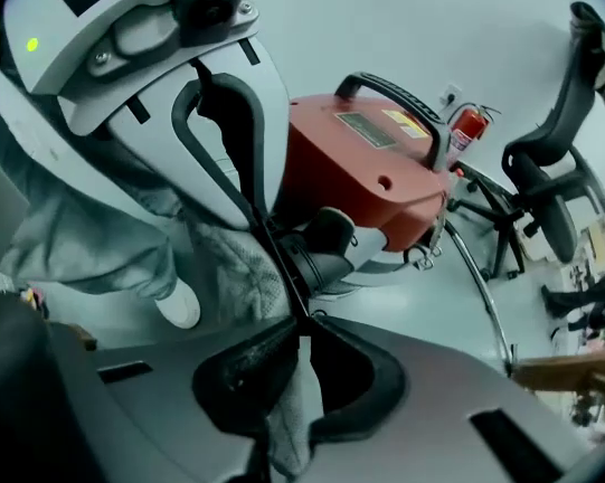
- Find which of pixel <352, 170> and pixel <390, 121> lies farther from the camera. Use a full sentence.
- Checking pixel <352, 170> against pixel <390, 121>, the farther from the camera turns out to be pixel <390, 121>.
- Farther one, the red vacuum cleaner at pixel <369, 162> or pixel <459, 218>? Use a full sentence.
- Given the red vacuum cleaner at pixel <369, 162> and pixel <459, 218>, the farther one from the lens is pixel <459, 218>.
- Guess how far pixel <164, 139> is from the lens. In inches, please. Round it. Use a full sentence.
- From the viewpoint of this photo, pixel <164, 139> is 3 inches away.
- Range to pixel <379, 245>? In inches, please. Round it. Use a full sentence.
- Along the camera's viewing axis, pixel <379, 245> is 5 inches out.
